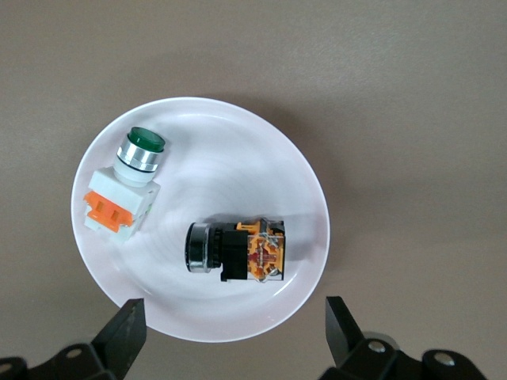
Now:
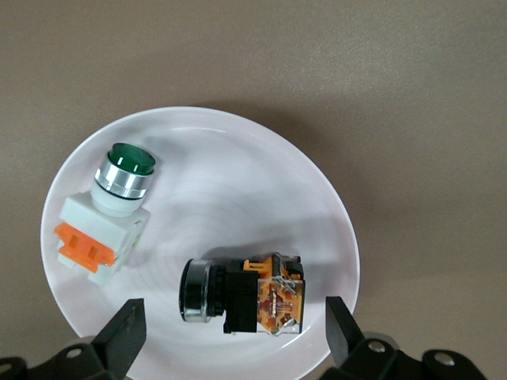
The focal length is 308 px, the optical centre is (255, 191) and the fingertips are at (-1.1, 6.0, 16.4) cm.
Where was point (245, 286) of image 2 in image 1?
[237, 241]
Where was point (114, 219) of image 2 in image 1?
[132, 188]
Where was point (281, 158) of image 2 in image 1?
[268, 140]
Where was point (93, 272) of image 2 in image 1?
[115, 232]
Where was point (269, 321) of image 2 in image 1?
[257, 271]
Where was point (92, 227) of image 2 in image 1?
[115, 194]
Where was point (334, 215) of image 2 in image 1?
[310, 187]
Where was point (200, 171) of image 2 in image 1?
[201, 151]
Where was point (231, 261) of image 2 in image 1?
[227, 224]
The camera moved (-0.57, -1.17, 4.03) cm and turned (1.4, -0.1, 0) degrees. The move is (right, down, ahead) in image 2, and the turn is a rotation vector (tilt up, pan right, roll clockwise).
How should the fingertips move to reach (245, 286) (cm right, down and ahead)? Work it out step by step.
In image 1: (237, 241)
Lens distortion: small
Corrected for the turn = (237, 241) rotated by (-1.4, 0.1, 0) degrees = (237, 249)
Disparity in y = 249 - 286 = -37 px
Pixels from centre = 249 - 191 = 58 px
Depth = (focal length * move down - pixels from centre * move ahead) / disparity = (308 * (-1.17) - 58 * 4.03) / (-37) = (-360.36 - 233.74) / (-37) = -594.1 / (-37) = 16.1 cm
Right of the camera = (x - centre x) * depth / focal length = (245 - 255) * 16.1 / 308 = -0.5 cm
Down from the camera = (y - centre y) * depth / focal length = (286 - 191) * 16.1 / 308 = 5.0 cm
Offset = (right, down, depth) - fingertips = (-0.5, 5.0, 16.1) - (-1.1, 6.0, 16.4) = (0.6, -1.0, -0.3) cm
Between the fingers? yes
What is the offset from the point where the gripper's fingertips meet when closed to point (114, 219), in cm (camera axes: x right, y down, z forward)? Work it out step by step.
In image 1: (132, 188)
Lens distortion: small
Corrected for the turn = (132, 188) rotated by (-1.4, 0.1, 0) degrees = (133, 196)
Disparity in y = 196 - 219 = -23 px
Pixels from centre = 196 - 191 = 5 px
Depth = (focal length * move down - pixels from centre * move ahead) / disparity = (308 * (-1.17) - 5 * 4.03) / (-23) = (-360.36 - 20.15) / (-23) = -380.51 / (-23) = 16.5 cm
Right of the camera = (x - centre x) * depth / focal length = (114 - 255) * 16.5 / 308 = -7.6 cm
Down from the camera = (y - centre y) * depth / focal length = (219 - 191) * 16.5 / 308 = 1.5 cm
Offset = (right, down, depth) - fingertips = (-7.6, 1.5, 16.5) - (-1.1, 6.0, 16.4) = (-6.5, -4.5, 0.1) cm
Between the fingers? no
